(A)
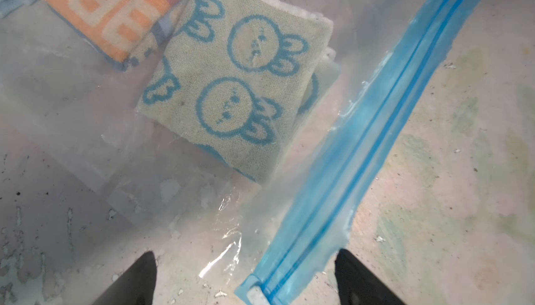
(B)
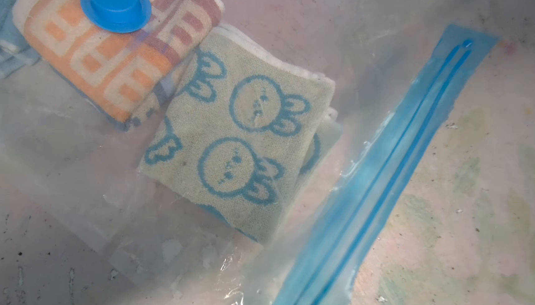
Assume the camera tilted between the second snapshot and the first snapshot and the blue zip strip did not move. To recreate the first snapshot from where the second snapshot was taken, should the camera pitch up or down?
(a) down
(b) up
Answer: a
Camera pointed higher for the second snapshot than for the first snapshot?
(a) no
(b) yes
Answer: b
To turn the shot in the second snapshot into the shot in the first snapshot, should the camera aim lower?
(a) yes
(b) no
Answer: a
